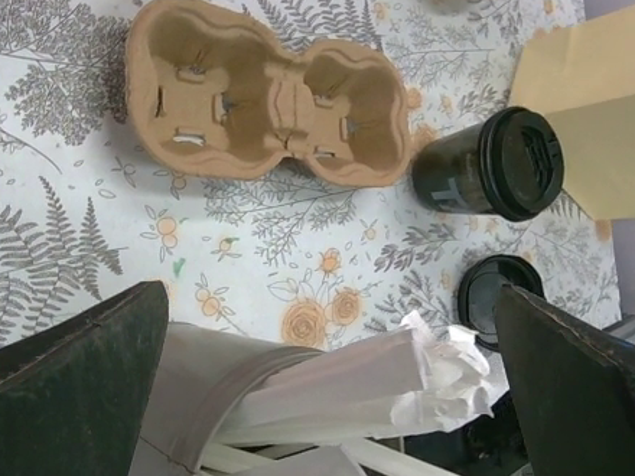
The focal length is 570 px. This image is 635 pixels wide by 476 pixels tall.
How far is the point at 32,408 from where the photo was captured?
0.284 feet

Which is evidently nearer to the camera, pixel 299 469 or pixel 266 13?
pixel 299 469

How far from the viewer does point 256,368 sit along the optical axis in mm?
230

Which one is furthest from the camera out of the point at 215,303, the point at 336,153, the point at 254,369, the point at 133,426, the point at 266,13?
the point at 336,153

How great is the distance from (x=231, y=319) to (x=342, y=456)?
9.53 inches

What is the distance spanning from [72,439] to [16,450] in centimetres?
1.8

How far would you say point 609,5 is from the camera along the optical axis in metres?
0.711

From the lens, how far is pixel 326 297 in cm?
43.7

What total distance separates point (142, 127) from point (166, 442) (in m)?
0.170

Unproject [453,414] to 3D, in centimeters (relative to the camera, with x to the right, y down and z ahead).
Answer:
(4.4, 5.8, 18.3)

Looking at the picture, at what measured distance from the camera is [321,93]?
1.421 feet

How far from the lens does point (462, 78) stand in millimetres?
544

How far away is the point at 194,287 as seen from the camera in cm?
37.3

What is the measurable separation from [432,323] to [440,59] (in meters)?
0.246

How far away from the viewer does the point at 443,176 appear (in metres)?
0.457

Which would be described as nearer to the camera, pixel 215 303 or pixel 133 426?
pixel 133 426

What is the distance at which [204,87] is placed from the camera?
37.9 centimetres

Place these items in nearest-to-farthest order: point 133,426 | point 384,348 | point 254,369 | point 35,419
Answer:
1. point 35,419
2. point 133,426
3. point 384,348
4. point 254,369

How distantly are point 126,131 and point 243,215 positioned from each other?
0.310ft

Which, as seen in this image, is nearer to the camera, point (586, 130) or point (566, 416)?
point (566, 416)

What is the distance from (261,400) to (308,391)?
24 millimetres

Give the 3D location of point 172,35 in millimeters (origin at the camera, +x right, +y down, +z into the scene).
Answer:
(-86, -121, 337)

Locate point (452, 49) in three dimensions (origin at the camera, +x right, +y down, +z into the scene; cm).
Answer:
(13.0, -18.1, 53.7)
